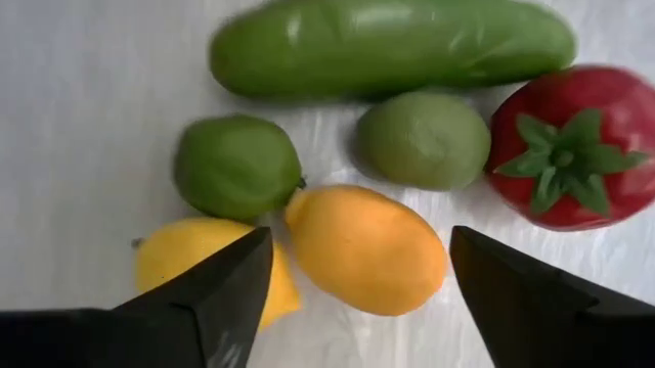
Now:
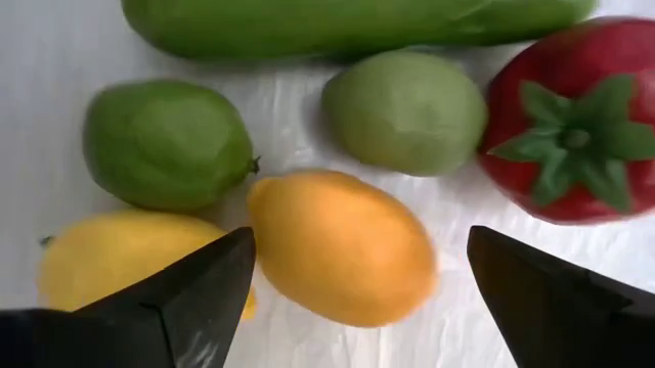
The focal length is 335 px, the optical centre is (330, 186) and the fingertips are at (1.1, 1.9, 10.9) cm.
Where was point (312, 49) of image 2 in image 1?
[351, 91]
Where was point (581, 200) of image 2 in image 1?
[570, 208]
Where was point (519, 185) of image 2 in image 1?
[520, 197]
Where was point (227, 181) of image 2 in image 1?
[281, 194]
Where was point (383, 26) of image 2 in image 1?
[406, 72]
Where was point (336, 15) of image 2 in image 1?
[370, 66]
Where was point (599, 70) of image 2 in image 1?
[576, 105]
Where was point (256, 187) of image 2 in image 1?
[296, 199]
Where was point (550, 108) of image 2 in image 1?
[541, 135]
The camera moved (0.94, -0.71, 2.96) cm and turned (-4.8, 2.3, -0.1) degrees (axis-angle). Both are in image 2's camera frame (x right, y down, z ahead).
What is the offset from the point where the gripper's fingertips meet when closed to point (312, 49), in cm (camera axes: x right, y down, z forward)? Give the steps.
In image 1: (351, 91)
Lens distortion: small
With the camera's turn undone = (351, 91) rotated by (4.8, -2.3, 0.1) degrees = (338, 60)
Parallax in x = 338 − 312 = 26 px
Pixels from centre = 338 − 330 = 8 px
Depth = (focal length × move right − pixels from centre × move ahead) / parallax = (335 × 0.94 − 8 × 2.96) / 26 = (314.9 − 23.68) / 26 = 291.22 / 26 = 11.2 cm
Right of the camera = (x − centre x) × depth / focal length = (312 − 330) × 11.2 / 335 = -0.6 cm
Down from the camera = (y − centre y) × depth / focal length = (49 − 186) × 11.2 / 335 = -4.6 cm
From the fingertips = (right, down, depth) − fingertips = (-0.6, -4.6, 11.2) − (1.1, 1.9, 10.9) = (-1.7, -6.5, 0.3) cm
Would closing now pinch that exact spot? no
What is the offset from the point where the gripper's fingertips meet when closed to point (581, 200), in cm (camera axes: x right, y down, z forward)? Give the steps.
In image 1: (570, 208)
Lens distortion: small
With the camera's turn undone = (570, 208) rotated by (4.8, -2.3, 0.1) degrees = (550, 180)
Parallax in x = 550 − 581 = -31 px
Pixels from centre = 550 − 330 = 220 px
Depth = (focal length × move right − pixels from centre × move ahead) / parallax = (335 × 0.94 − 220 × 2.96) / (-31) = (314.9 − 651.2) / (-31) = -336.3 / (-31) = 10.8 cm
Right of the camera = (x − centre x) × depth / focal length = (581 − 330) × 10.8 / 335 = 8.1 cm
Down from the camera = (y − centre y) × depth / focal length = (200 − 186) × 10.8 / 335 = 0.5 cm
From the fingertips = (right, down, depth) − fingertips = (8.1, 0.5, 10.8) − (1.1, 1.9, 10.9) = (7.0, -1.4, -0.1) cm
Would closing now pinch that exact spot? no
